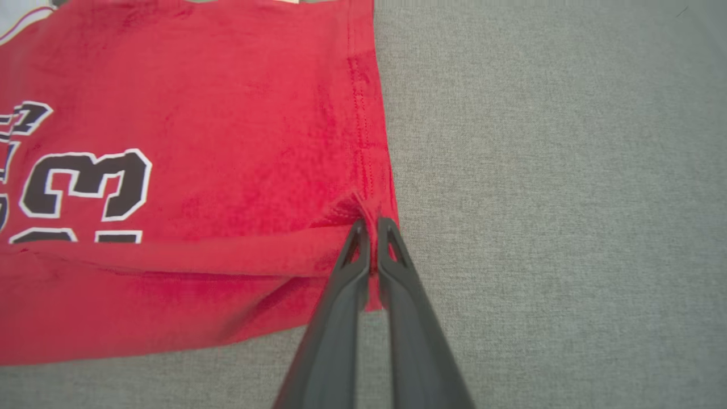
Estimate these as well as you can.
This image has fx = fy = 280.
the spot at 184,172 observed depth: 163 mm.
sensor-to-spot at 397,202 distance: 167 mm.
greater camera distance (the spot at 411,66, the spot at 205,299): The spot at 411,66.
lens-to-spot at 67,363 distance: 139 mm.
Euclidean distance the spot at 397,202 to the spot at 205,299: 116 mm.
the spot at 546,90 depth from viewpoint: 200 mm.
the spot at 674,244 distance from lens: 167 mm.
